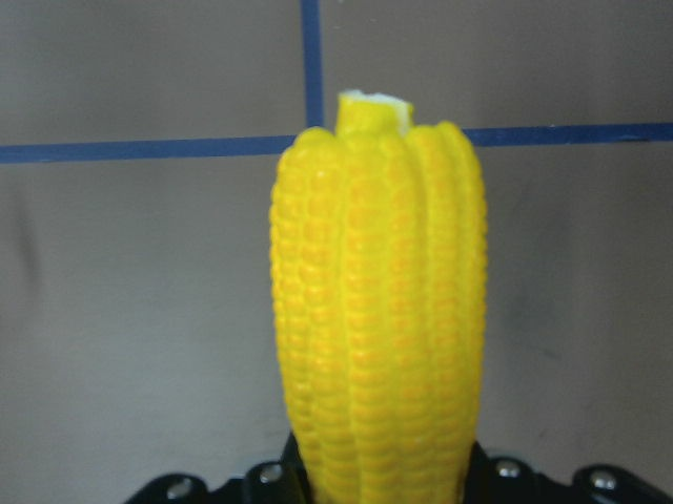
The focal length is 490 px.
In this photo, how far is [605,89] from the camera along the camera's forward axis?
257 millimetres

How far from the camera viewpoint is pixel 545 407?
27.6 centimetres

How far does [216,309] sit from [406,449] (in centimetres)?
19.5

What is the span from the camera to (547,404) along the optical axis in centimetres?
27.6

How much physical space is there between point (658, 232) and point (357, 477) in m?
0.24

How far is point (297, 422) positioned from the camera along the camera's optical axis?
0.368ft

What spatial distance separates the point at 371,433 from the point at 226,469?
22.2 cm

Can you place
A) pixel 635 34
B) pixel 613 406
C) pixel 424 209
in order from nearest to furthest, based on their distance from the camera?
1. pixel 424 209
2. pixel 635 34
3. pixel 613 406

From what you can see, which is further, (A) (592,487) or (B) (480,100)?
(B) (480,100)

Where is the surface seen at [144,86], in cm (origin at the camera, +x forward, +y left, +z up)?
(26.7, 10.6, 9.2)

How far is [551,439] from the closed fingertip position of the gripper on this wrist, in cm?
16.8

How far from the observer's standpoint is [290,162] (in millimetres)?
102

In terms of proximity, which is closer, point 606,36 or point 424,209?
point 424,209

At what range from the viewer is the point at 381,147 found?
99mm

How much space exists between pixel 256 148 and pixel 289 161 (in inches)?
6.82

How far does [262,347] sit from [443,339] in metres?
0.19

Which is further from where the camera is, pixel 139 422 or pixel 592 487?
pixel 139 422

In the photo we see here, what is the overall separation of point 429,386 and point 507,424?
0.20 meters

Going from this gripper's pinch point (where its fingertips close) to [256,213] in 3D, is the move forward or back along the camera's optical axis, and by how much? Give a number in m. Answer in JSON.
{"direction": "forward", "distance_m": 0.112}

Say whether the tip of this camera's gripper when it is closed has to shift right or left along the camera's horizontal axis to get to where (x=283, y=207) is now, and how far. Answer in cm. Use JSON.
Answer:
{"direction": "left", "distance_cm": 2.4}

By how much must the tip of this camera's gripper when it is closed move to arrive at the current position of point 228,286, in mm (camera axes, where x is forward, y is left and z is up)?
(118, 74, 39)

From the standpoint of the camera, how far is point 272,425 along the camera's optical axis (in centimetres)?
28.7

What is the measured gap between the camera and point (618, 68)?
255 millimetres

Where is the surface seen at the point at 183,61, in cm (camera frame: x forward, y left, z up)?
(26.4, 8.4, 10.5)

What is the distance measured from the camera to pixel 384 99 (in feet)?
0.35

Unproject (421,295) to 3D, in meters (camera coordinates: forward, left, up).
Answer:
(0.101, -0.017, -0.009)

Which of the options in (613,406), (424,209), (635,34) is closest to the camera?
(424,209)
